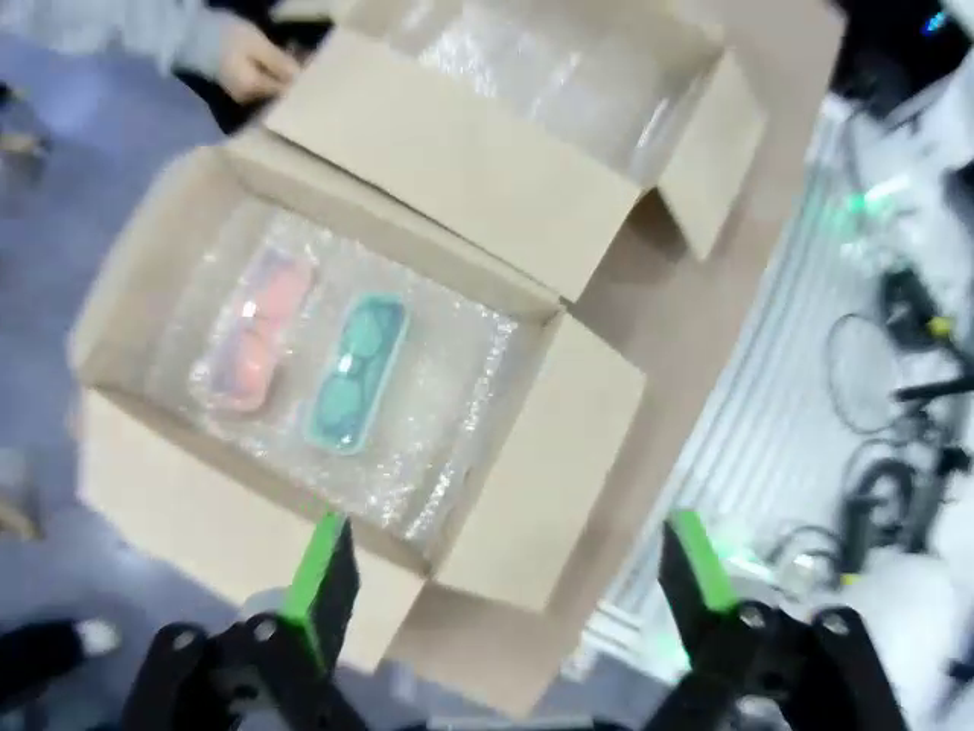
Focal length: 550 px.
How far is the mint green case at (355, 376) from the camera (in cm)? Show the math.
Physical span ≈ 16.0 cm
Opposite edges: (328, 450), (386, 294)
Apparent span = √((386 − 328)² + (450 − 294)²) = 166 px
Depth = focal length × physical span / apparent span = 550 × 16.0 / 166 = 53.0 cm
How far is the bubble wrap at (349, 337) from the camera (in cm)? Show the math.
Physical span ≈ 23.5 cm
Opposite edges: (281, 472), (389, 261)
Apparent span = √((389 − 281)² + (472 − 261)²) = 237 px
Depth = focal length × physical span / apparent span = 550 × 23.5 / 237 = 54.5 cm
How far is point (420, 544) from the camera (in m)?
0.50
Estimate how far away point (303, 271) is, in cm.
52.8
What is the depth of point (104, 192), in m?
1.38
